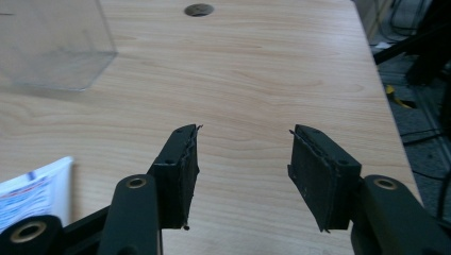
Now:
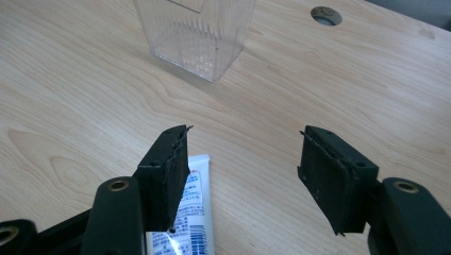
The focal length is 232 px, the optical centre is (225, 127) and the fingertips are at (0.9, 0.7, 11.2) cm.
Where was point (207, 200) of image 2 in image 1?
[63, 202]
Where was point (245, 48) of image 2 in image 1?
[118, 54]
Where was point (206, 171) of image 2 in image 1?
[65, 173]
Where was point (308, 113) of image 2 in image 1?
[185, 88]
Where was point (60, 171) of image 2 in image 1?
out of view
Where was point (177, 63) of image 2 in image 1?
[42, 85]
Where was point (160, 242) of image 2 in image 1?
out of view
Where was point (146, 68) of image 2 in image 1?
[6, 99]
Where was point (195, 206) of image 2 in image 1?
[37, 211]
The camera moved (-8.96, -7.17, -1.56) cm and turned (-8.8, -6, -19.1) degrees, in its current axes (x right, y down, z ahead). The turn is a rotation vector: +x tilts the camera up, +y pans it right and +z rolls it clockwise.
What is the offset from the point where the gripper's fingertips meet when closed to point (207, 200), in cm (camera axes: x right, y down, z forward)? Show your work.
Match in image 1: (63, 202)
Lens distortion: small
Corrected for the turn = (63, 202) rotated by (8.8, 6, 19.1) degrees = (91, 113)
Disparity in x = 91 - 207 = -116 px
Pixels from centre = 91 - 225 = -134 px
Depth = (focal length · move right - pixels from centre · move ahead) / disparity = (232 · (-8.96) - (-134) · (-1.56)) / (-116) = (-2078.72 - 209.04) / (-116) = -2287.76 / (-116) = 19.7 cm
Right of the camera = (x - centre x) · depth / focal length = (207 - 225) · 19.7 / 232 = -1.5 cm
Down from the camera = (y - centre y) · depth / focal length = (200 - 127) · 19.7 / 232 = 6.2 cm
From the fingertips = (right, down, depth) - fingertips = (-1.5, 6.2, 19.7) - (0.9, 0.7, 11.2) = (-2.4, 5.5, 8.5) cm
Between the fingers? no
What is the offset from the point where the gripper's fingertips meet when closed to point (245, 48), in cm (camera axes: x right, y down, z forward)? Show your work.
Match in image 1: (118, 54)
Lens distortion: small
Corrected for the turn = (118, 54) rotated by (8.8, 6, 19.1) degrees = (176, -12)
Disparity in x = 176 - 245 = -69 px
Pixels from centre = 176 - 225 = -49 px
Depth = (focal length · move right - pixels from centre · move ahead) / disparity = (232 · (-8.96) - (-49) · (-1.56)) / (-69) = (-2078.72 - 76.44) / (-69) = -2155.16 / (-69) = 31.2 cm
Right of the camera = (x - centre x) · depth / focal length = (245 - 225) · 31.2 / 232 = 2.7 cm
Down from the camera = (y - centre y) · depth / focal length = (48 - 127) · 31.2 / 232 = -10.6 cm
From the fingertips = (right, down, depth) - fingertips = (2.7, -10.6, 31.2) - (0.9, 0.7, 11.2) = (1.8, -11.3, 20.0) cm
Between the fingers? no
